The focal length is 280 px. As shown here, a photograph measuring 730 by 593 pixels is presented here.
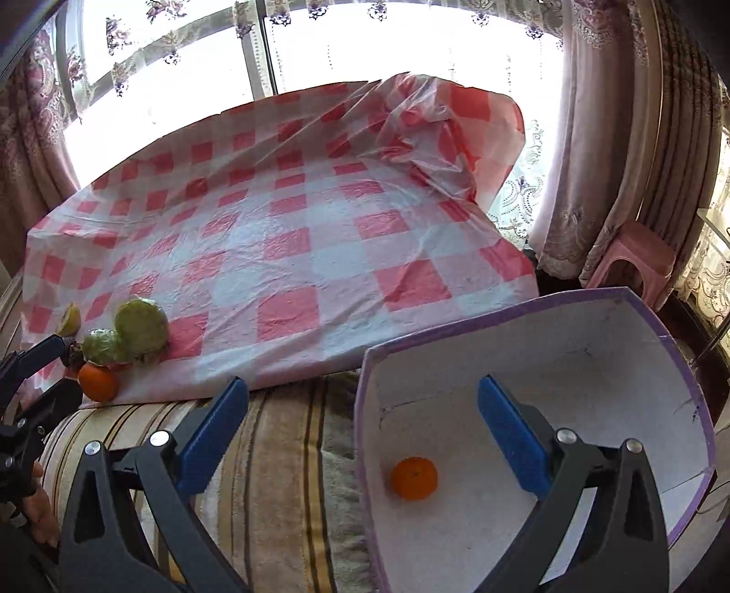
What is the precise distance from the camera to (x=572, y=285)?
1.007 meters

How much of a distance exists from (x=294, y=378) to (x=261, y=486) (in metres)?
0.088

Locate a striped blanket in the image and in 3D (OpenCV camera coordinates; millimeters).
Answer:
[283, 456], at (-52, 102, 158)

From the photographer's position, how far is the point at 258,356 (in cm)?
21.1

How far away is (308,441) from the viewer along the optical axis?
6.93 inches

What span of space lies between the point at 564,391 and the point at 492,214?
3.031 ft

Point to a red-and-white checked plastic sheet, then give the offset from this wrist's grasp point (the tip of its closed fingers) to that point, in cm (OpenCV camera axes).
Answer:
[292,237], offset (-8.8, -11.3, 20.1)

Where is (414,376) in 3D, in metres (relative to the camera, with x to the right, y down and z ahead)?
(0.045, 0.068, 0.242)

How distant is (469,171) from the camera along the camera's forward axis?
1.018ft

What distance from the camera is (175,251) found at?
0.359 metres

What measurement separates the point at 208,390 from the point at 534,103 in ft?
3.668

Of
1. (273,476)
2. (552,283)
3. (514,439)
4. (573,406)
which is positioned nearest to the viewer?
(514,439)

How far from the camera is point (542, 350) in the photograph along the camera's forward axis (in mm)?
266

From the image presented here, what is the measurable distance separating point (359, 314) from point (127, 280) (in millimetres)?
390

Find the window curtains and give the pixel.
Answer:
[607, 137]

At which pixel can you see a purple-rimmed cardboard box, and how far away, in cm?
[502, 315], 21.3 cm

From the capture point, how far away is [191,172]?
53.1 cm

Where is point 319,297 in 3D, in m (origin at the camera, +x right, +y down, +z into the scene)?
(-0.040, -0.002, 0.252)

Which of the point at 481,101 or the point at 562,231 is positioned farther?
the point at 562,231

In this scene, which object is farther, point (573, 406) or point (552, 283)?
point (552, 283)

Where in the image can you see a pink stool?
(639, 262)

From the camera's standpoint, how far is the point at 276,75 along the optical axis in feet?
1.766
